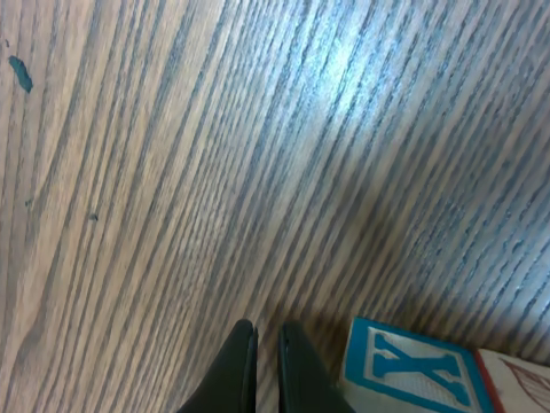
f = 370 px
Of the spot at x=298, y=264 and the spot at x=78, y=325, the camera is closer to the spot at x=298, y=264.
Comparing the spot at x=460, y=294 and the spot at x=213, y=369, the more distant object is the spot at x=460, y=294.
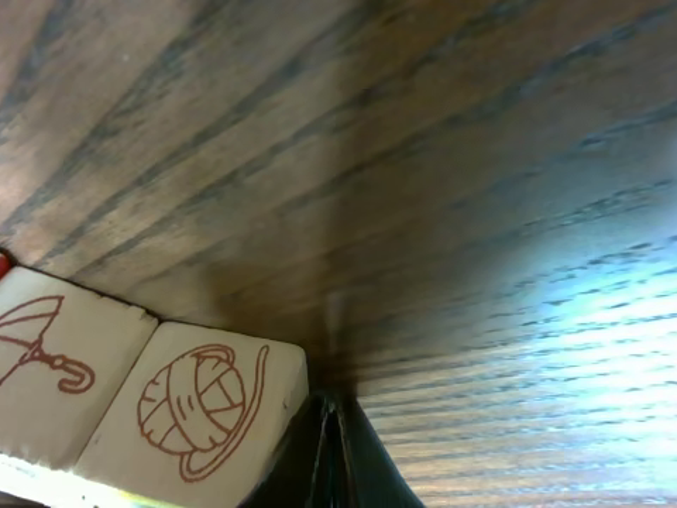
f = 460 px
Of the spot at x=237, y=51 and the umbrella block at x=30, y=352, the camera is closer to the spot at x=237, y=51.
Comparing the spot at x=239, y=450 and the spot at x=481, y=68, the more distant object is the spot at x=239, y=450.
